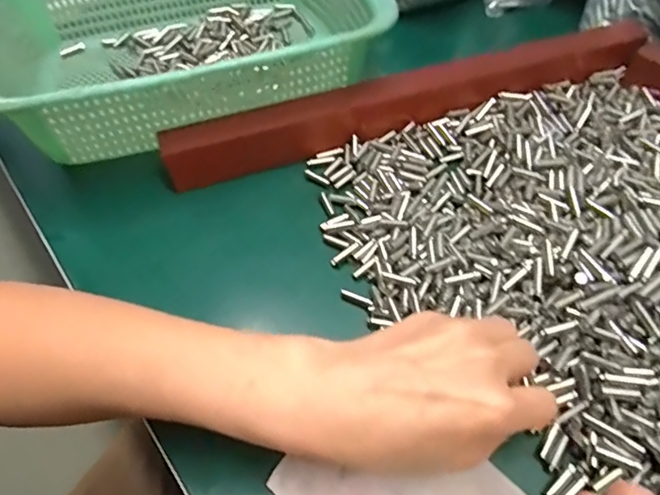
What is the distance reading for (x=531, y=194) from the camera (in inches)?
13.22

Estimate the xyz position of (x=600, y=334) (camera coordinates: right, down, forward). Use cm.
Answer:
(14.1, 4.5, 25.6)

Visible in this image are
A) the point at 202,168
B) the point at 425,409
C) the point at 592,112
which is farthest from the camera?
the point at 592,112

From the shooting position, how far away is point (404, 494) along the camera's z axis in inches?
9.44

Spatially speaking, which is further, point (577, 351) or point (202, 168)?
point (202, 168)

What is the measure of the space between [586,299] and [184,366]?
210mm

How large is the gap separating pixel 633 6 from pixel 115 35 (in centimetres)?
46.4

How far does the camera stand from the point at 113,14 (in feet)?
1.500

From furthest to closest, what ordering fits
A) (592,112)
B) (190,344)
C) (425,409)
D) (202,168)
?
(592,112)
(202,168)
(190,344)
(425,409)

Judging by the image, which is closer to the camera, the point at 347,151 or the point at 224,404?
the point at 224,404

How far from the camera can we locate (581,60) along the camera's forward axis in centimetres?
40.8

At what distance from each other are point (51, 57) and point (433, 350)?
0.424 metres

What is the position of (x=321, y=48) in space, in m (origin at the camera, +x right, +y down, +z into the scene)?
(-0.006, -0.134, 0.335)

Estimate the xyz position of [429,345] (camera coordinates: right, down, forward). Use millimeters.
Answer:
(44, 43, 215)

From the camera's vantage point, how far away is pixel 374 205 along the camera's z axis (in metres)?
0.343

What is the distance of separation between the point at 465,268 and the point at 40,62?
39.5 cm

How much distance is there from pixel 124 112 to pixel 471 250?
0.793 feet

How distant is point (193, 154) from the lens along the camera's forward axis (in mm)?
339

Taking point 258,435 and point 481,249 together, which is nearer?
point 258,435

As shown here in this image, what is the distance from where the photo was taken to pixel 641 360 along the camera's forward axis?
254 mm

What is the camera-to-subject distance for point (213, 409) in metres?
0.205

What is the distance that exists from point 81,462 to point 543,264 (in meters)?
0.450

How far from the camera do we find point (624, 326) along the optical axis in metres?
0.258
